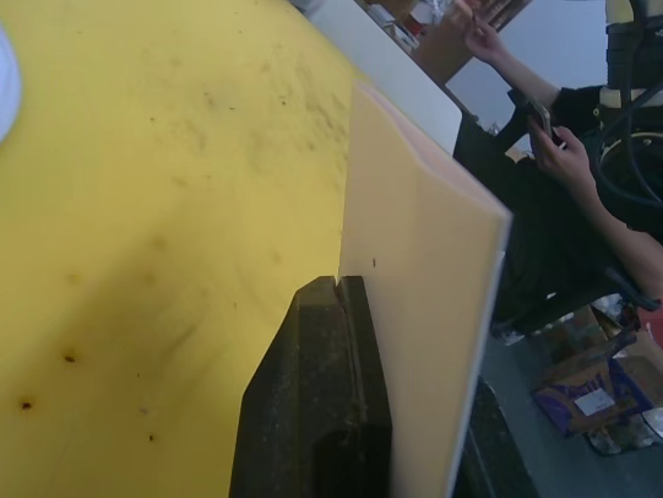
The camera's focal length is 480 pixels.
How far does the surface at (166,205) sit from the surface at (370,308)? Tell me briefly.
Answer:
The distance is about 0.120 m.
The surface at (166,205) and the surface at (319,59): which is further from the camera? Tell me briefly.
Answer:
The surface at (319,59) is the more distant one.
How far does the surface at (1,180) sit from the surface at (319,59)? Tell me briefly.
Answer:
Straight line: 0.254 m.
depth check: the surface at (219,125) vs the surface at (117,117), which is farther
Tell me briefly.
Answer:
That's the surface at (219,125).
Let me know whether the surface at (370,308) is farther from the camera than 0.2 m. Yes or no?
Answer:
no
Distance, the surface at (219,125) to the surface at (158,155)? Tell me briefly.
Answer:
Estimated: 0.045 m.
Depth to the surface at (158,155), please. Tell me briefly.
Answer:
Looks like 0.183 m.
